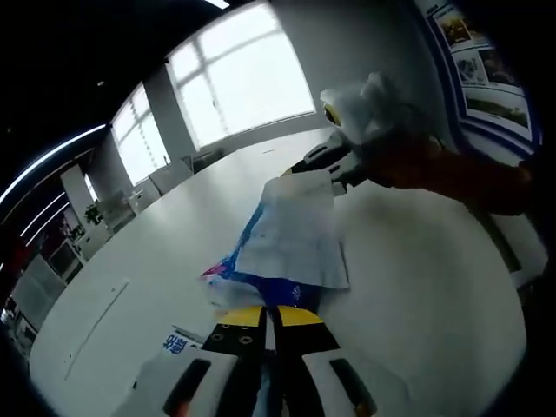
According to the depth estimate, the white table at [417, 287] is 119 mm from the camera.
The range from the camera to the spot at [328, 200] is 181 mm.
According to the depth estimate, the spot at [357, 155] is 175 mm from the camera.
